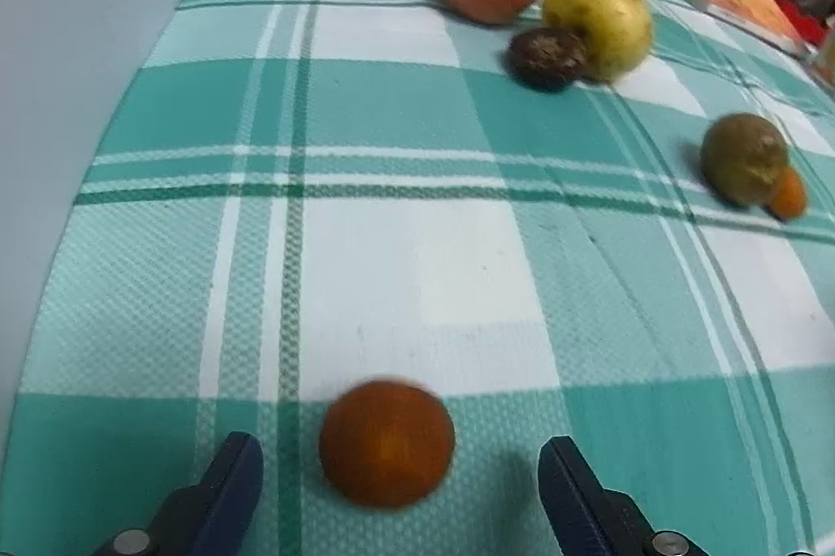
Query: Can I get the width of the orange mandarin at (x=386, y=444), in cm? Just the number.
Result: 3.2
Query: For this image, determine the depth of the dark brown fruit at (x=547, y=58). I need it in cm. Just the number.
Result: 22.3
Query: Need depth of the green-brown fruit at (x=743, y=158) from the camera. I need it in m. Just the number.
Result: 0.191
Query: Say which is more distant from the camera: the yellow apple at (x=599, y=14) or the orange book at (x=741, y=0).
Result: orange book
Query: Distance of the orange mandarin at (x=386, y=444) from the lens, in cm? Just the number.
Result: 10.9
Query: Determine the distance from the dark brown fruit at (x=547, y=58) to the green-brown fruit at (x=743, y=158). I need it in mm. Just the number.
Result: 110
